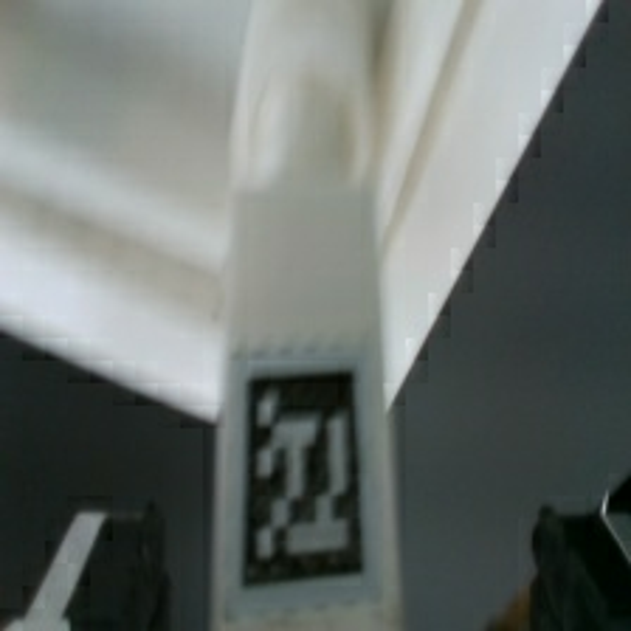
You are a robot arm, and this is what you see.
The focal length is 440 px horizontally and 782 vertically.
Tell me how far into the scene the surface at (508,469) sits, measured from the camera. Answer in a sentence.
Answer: From the viewpoint of this photo, the surface at (508,469) is 0.207 m away.
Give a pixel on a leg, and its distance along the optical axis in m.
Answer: (305,367), 0.077 m
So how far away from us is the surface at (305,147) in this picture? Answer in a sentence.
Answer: Measured from the camera, the surface at (305,147) is 0.096 m away.
